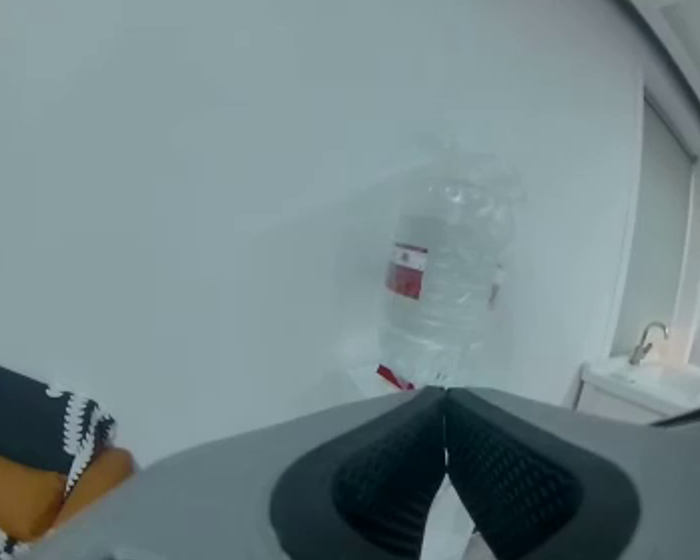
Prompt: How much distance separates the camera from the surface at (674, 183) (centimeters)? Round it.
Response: 144 centimeters

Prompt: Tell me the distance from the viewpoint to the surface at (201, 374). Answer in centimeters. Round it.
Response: 73 centimeters

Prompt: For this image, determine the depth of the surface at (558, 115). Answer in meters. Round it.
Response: 0.83 meters

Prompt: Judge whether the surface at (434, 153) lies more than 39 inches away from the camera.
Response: no

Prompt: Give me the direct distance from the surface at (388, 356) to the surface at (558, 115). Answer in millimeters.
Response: 1036 millimeters

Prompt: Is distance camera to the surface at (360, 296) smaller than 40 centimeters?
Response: no

